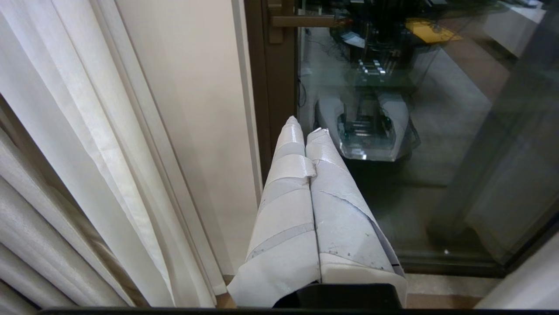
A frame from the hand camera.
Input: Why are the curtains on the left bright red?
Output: They aren't red; they're white and greyish.
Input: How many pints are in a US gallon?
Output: Eight pints.
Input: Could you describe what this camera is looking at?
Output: Two gripper fingers wrapped in whitish tape point toward a dark-framed glass door or window with a handle at the top. Pale curtains hang on the left beside a cream-coloured panel. The glass shows what looks like a reflection of the robot and the room.
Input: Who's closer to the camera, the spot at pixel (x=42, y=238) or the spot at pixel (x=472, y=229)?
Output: Should be the spot at pixel (x=42, y=238).
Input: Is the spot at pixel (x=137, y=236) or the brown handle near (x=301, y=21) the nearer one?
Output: the brown handle near (x=301, y=21)
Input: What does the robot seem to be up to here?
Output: It seems to be approaching a glass door or window, perhaps to open or close it.
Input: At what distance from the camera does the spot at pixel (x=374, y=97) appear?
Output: It's 68.9 centimeters away.
